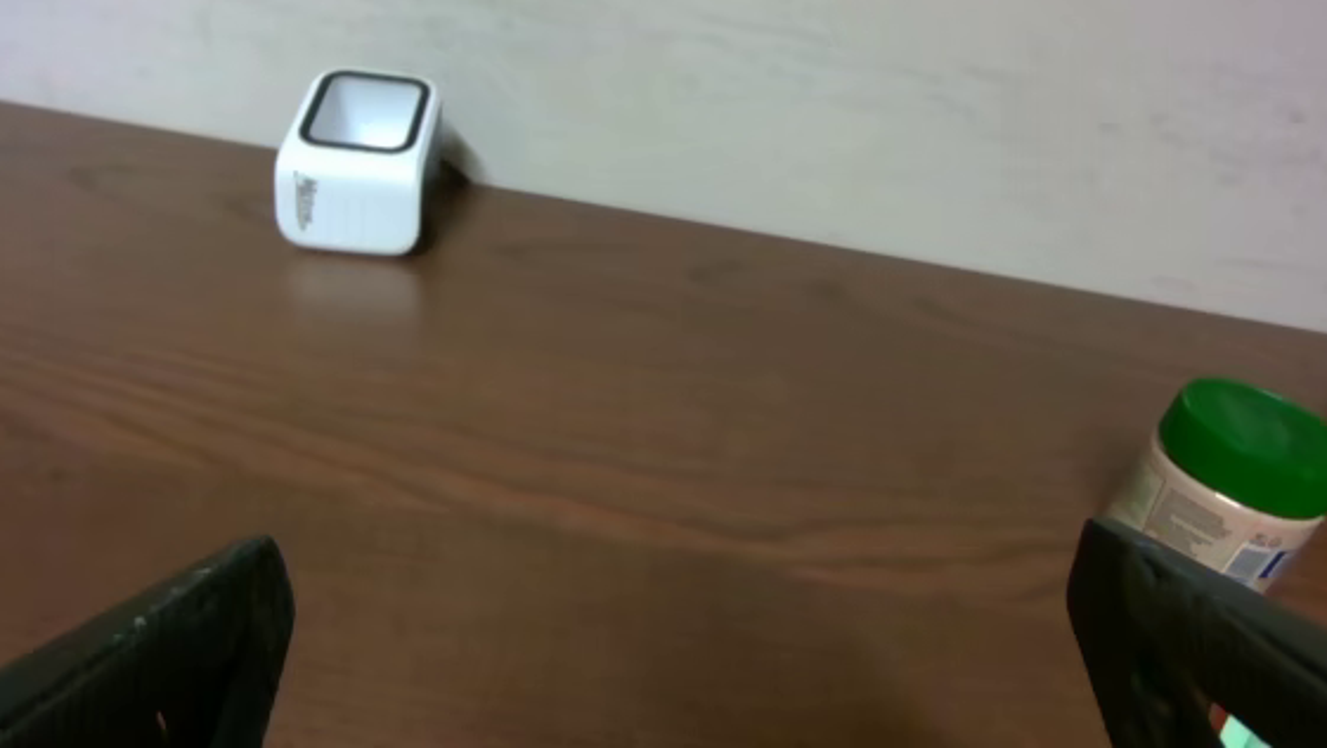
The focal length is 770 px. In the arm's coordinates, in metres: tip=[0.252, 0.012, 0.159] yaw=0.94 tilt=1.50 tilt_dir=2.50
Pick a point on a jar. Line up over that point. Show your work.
Jar: at (1247, 467)
Going straight down, the gripper lands: below the picture
Offset right in the picture ~ 0.241 m
Offset up in the picture ~ 0.171 m
Picture right, in the arm's axes = (cos(yaw), sin(yaw)) = (cos(0.94), sin(0.94)) = (0.590, 0.808)
Picture up, in the arm's axes = (-sin(yaw), cos(yaw)) = (-0.808, 0.590)
Move = offset right * picture right + offset up * picture up = 0.241 * (0.590, 0.808) + 0.171 * (-0.808, 0.590) = (0.004, 0.296) m
New position = tip + move = (0.252, 0.012) + (0.004, 0.296) = (0.256, 0.308) m
Length of the move = sqrt(0.004**2 + 0.296**2) = 0.296 m
Lined up to begin with (within 0.02 m)? 0.296 >= 0.02, so no
